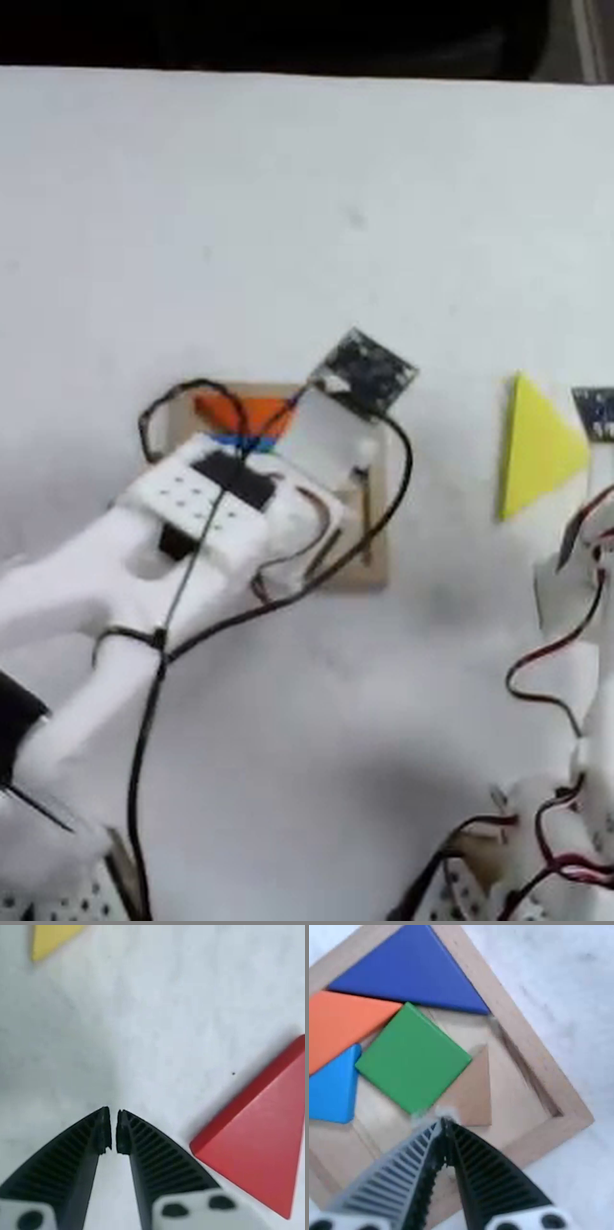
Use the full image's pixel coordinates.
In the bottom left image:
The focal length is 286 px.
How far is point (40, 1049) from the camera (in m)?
0.116
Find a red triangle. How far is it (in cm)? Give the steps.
Position in the image: (262, 1141)
Endpoints: (216, 1114), (303, 1127)
Apparent span = √((303 − 216)² + (1127 − 1114)²) = 88 px
Actual span ≈ 3.6 cm
Depth = focal length × actual span ÷ apparent span = 286 × 3.6 ÷ 88 = 11.7 cm
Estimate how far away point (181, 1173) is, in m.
0.088
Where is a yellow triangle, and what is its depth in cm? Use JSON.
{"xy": [53, 938], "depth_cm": 9.4}
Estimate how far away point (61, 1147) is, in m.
0.099
